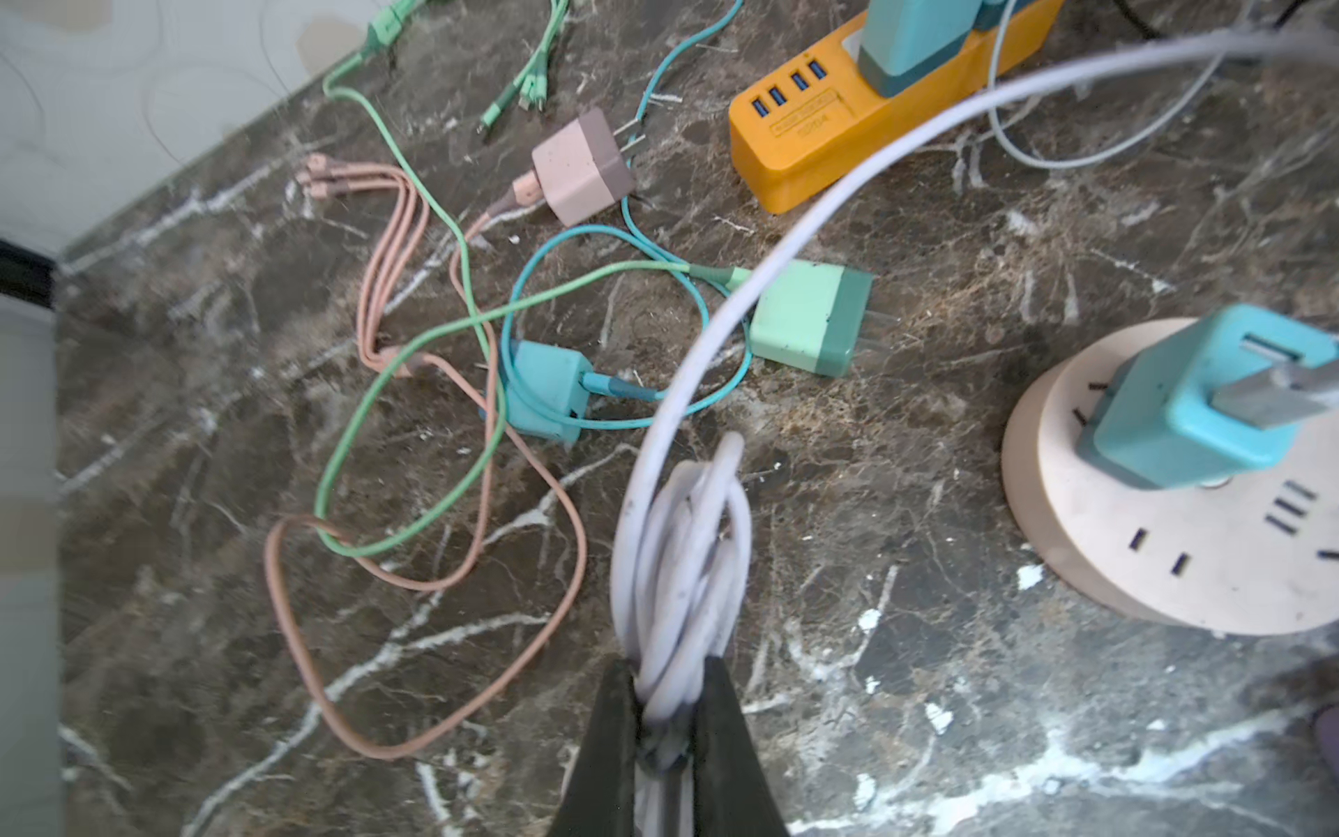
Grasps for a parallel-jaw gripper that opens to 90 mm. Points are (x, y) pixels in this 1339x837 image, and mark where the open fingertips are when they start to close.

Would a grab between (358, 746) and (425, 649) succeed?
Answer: No

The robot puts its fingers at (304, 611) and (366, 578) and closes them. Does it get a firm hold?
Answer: Yes

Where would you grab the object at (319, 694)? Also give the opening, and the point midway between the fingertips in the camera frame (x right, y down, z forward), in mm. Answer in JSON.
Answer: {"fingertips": [[321, 648], [379, 629]], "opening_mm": 33, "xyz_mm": [-148, 98, 222]}

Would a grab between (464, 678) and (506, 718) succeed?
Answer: Yes

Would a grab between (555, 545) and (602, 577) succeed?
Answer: No

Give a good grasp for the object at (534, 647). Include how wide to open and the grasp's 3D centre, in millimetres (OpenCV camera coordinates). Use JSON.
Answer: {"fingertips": [[467, 642], [532, 730]], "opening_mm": 49, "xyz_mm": [-76, 115, 216]}

